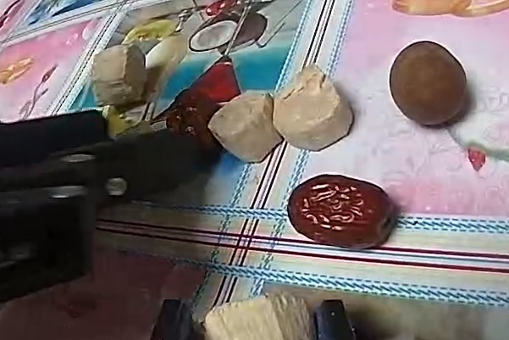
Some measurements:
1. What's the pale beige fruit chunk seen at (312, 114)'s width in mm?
22
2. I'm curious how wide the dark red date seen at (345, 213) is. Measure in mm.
18
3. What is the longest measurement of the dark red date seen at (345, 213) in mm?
28
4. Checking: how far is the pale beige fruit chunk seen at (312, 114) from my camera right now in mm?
158
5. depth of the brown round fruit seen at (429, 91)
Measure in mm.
137
